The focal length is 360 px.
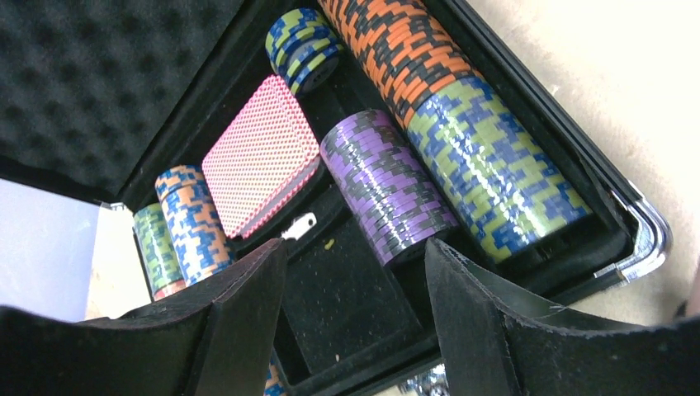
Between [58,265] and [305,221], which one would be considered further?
[58,265]

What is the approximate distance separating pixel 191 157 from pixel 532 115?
226 millimetres

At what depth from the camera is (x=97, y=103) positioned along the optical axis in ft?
0.81

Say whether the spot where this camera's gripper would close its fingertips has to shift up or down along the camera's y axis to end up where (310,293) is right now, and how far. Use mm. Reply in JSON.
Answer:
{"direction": "down", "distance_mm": 31}

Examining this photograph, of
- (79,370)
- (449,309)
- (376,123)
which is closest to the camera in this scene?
(79,370)

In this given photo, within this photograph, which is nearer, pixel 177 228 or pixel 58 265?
pixel 177 228

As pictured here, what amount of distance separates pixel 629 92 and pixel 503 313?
0.12m

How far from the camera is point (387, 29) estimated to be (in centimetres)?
15.3

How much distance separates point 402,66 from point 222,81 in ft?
0.45

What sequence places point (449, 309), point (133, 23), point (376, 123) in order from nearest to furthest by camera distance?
point (449, 309)
point (376, 123)
point (133, 23)

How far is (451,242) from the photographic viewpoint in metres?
0.16

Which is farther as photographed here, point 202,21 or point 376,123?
point 202,21

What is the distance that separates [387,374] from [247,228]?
131mm

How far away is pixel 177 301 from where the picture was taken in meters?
0.08

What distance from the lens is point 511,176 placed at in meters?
0.12

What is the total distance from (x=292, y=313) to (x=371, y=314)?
62mm

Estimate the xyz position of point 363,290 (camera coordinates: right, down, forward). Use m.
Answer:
(0.004, 0.050, 0.202)

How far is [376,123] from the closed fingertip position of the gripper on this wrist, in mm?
66

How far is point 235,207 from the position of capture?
0.24m

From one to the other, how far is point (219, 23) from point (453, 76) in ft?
0.54

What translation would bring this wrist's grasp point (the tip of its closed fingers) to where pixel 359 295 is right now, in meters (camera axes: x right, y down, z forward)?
(0.003, 0.027, 0.055)

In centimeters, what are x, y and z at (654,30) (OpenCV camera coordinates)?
(11.6, -6.7, 13.9)

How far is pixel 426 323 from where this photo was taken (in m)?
0.16

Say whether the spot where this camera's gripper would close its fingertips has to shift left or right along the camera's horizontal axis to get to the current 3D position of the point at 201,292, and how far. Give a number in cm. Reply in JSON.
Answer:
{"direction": "left", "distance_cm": 3.7}

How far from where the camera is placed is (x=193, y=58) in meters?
0.24

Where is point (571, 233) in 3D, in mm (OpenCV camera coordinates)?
(75, 11, 125)

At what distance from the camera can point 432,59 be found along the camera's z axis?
142mm
